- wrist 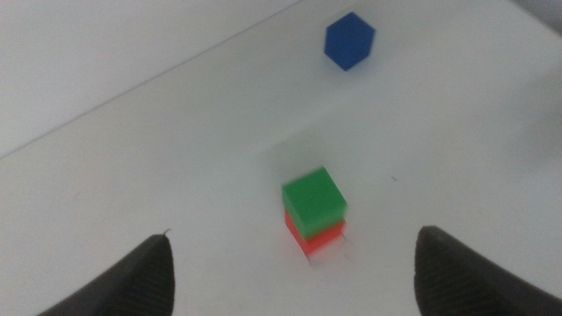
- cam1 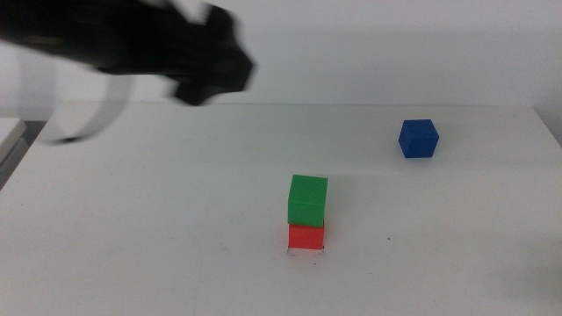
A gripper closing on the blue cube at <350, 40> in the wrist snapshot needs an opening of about 7.1 centimeters.
